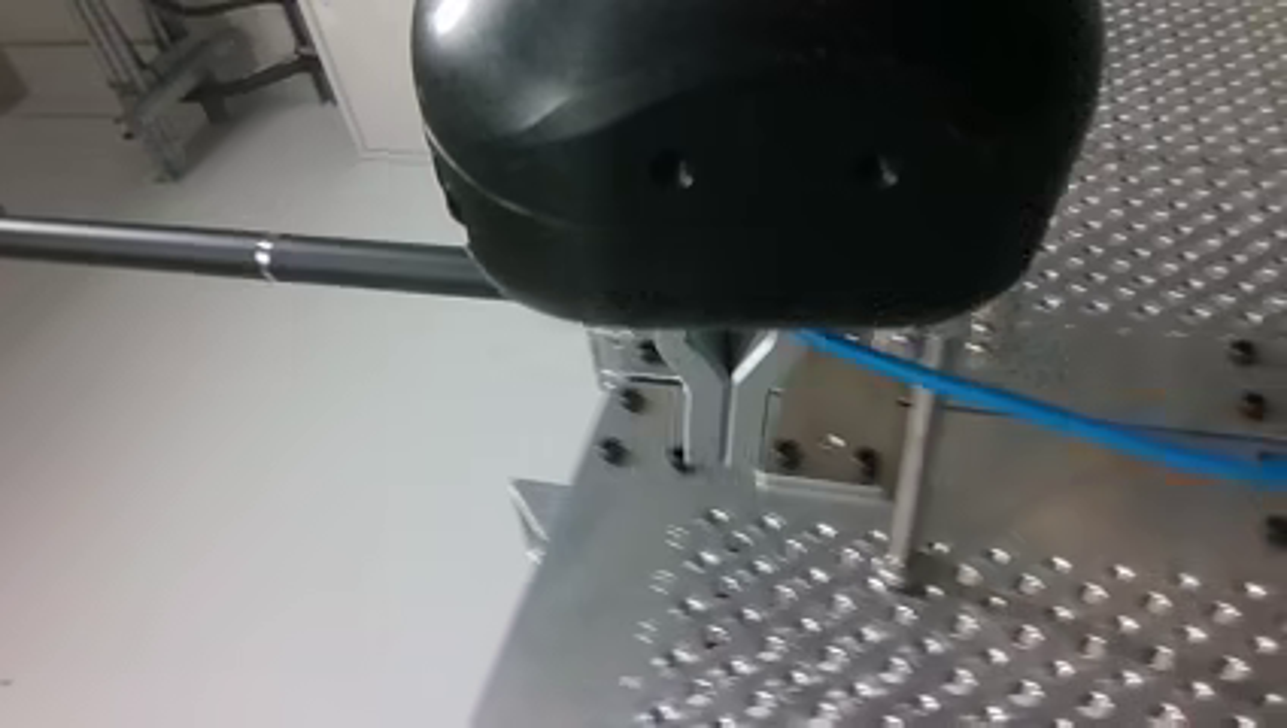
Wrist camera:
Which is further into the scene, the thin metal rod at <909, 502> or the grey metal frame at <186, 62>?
Looks like the grey metal frame.

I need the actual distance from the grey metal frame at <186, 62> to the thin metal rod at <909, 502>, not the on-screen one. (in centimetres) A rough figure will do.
About 214 cm.

